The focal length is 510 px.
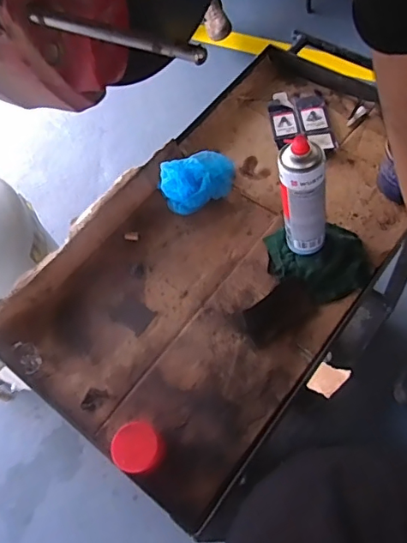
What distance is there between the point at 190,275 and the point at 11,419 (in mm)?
1043

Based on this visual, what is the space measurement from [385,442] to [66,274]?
41.36 inches

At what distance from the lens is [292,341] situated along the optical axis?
0.79 metres

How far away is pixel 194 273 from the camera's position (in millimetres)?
865

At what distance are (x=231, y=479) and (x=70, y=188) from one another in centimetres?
163.4

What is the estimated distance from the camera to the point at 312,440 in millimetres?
1393

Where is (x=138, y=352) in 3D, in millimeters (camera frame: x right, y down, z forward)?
(-102, 129, 814)

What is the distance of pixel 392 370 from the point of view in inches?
59.93

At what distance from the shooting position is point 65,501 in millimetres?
1516

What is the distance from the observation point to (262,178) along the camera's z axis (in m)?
0.94

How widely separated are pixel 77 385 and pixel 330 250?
45.6cm

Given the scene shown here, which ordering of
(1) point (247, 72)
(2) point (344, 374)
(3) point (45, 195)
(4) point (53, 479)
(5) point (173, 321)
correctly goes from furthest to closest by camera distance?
(3) point (45, 195) → (4) point (53, 479) → (2) point (344, 374) → (1) point (247, 72) → (5) point (173, 321)

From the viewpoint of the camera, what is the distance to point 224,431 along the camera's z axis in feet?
2.40

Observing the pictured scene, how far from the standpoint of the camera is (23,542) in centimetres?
149.0

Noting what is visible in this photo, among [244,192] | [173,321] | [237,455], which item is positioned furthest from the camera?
[244,192]

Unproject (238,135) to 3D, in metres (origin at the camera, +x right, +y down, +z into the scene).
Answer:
(0.070, -0.268, 1.003)

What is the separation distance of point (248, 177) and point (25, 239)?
21.44 inches

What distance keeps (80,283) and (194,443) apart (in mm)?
329

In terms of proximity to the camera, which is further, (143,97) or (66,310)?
(143,97)

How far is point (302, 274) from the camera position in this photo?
0.81 meters

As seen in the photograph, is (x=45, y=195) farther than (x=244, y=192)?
Yes

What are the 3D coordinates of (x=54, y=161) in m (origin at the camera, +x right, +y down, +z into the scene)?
(-0.621, -0.460, 2.171)

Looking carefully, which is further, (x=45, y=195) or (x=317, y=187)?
(x=45, y=195)
